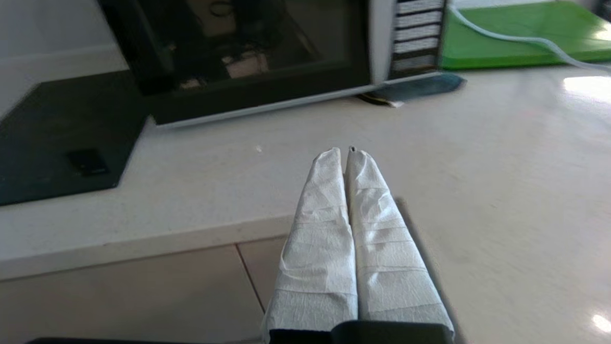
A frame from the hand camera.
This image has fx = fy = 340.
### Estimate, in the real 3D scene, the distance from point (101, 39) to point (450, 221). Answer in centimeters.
88.3

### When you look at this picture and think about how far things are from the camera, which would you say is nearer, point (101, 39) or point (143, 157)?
point (143, 157)

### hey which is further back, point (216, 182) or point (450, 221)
point (216, 182)

